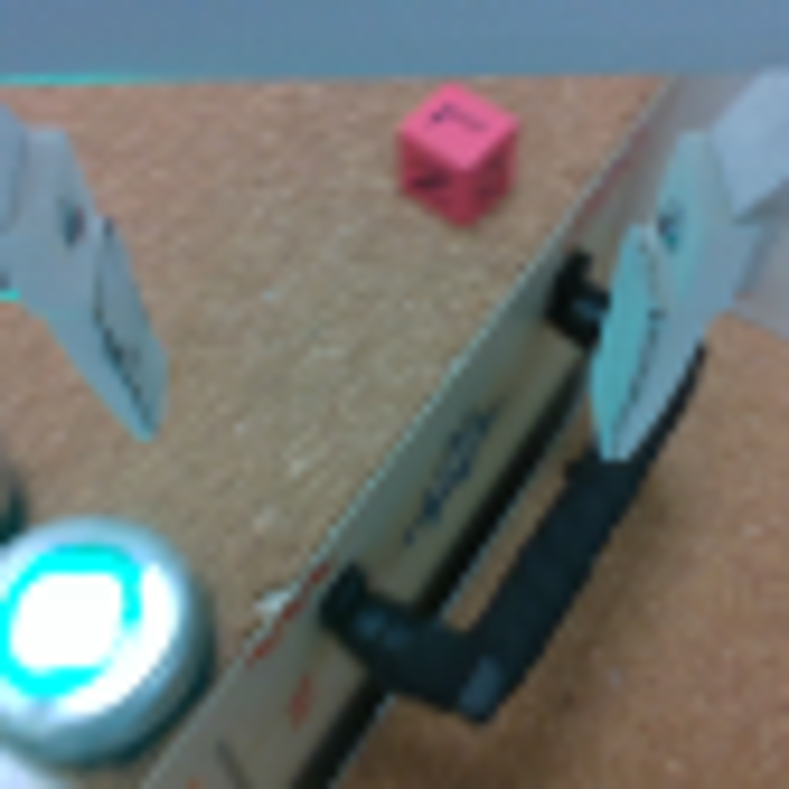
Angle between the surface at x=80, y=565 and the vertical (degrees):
83
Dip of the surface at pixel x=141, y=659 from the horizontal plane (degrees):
21
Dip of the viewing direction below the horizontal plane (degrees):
58
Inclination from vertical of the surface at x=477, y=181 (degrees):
3
